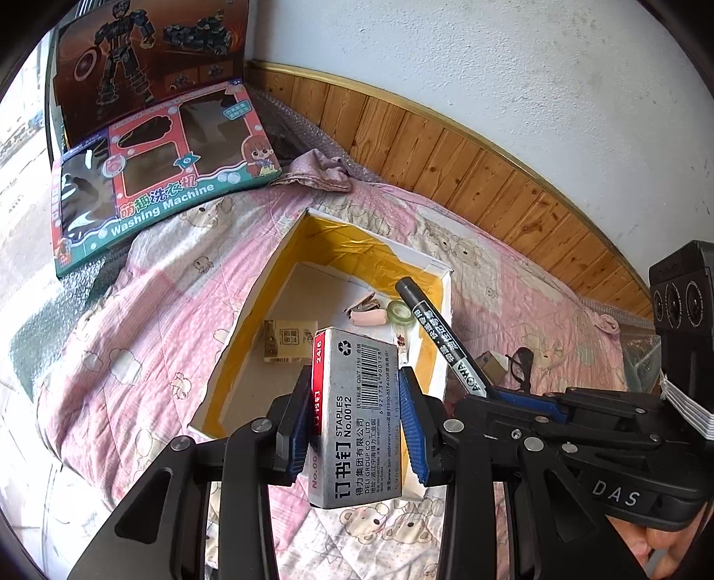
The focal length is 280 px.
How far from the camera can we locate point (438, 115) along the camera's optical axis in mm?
475

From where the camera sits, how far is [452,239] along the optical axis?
0.618 m

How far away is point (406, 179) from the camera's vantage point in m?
0.624

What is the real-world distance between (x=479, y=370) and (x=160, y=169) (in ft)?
1.867

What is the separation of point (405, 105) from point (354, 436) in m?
0.623

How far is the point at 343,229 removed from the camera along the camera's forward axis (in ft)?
1.219

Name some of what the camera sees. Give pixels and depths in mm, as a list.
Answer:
- white box (286, 250): 352 mm
- crumpled cloth (321, 172): 556 mm
- wood-panelled wall (491, 179): 543 mm
- marker (440, 330): 158 mm

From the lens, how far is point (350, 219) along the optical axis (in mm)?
551

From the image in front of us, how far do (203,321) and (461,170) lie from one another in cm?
61.1

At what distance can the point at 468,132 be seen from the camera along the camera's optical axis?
1.573 feet

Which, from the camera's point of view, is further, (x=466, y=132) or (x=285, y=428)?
(x=466, y=132)

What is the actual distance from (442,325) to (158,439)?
0.358m

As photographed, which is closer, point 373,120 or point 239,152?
point 239,152

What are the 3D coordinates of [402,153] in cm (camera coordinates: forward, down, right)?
(57.6, -35.3, 10.8)

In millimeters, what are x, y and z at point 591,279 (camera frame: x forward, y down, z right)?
(610, -71, 717)

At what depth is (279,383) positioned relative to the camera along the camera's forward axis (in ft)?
1.133

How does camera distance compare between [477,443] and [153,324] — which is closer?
[477,443]

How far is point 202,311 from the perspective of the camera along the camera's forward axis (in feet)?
1.198
